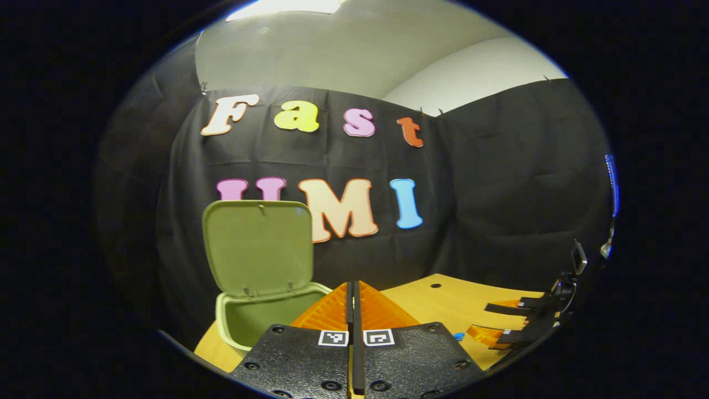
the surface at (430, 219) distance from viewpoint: 921 mm.
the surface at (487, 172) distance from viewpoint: 814 mm.
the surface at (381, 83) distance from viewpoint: 1702 mm.
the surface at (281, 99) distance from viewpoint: 718 mm.
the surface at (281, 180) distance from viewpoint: 661 mm.
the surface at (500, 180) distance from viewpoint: 745 mm.
